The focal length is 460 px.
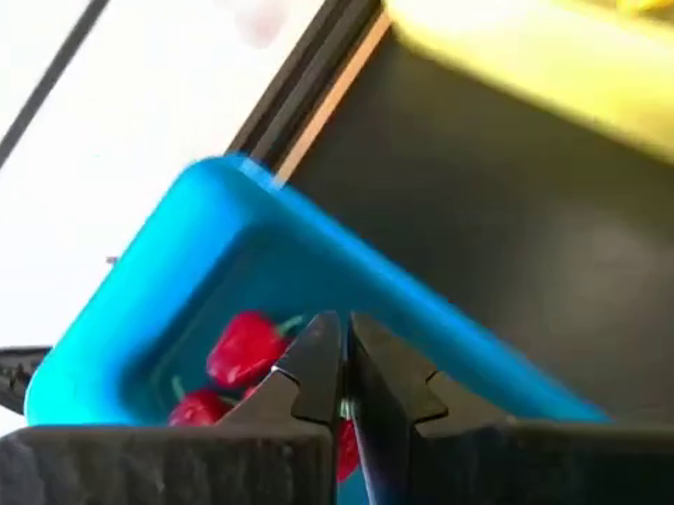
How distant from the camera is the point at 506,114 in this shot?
0.664ft

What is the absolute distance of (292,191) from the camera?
215 millimetres

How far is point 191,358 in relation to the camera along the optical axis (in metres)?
0.212

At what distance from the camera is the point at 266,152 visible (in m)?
0.212

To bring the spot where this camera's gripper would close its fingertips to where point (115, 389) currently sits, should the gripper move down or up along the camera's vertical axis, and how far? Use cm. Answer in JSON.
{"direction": "down", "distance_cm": 4.1}

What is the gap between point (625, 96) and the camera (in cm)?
16.4

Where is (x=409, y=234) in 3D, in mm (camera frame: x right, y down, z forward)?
(31, -8, 199)

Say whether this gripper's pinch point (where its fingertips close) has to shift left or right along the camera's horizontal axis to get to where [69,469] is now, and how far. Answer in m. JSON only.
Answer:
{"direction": "left", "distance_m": 0.023}

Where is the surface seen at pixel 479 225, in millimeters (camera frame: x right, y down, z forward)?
(59, -11, 193)

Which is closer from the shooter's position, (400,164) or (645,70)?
(645,70)

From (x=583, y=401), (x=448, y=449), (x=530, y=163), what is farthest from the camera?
(x=530, y=163)

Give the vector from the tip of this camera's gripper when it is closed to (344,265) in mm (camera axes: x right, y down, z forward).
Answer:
(1, -14, 90)

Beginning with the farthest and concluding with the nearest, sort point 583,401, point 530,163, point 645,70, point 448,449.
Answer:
1. point 530,163
2. point 583,401
3. point 645,70
4. point 448,449

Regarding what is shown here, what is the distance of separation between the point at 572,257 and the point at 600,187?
0.101ft

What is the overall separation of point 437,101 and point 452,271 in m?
0.079

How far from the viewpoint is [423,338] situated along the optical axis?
7.36 inches

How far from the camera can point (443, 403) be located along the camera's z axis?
0.213 feet

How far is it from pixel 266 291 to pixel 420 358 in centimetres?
13.8

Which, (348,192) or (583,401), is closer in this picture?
(583,401)

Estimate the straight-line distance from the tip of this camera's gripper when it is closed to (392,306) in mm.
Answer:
85

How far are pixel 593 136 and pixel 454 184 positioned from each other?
0.188 ft

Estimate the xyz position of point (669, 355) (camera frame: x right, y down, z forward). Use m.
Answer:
(0.119, 0.037, 0.171)

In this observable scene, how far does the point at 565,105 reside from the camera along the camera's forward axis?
0.192 m

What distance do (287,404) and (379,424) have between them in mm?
20

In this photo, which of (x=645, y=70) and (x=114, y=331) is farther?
(x=114, y=331)

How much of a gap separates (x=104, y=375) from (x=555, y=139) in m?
0.215

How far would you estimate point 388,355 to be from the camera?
3.20 inches
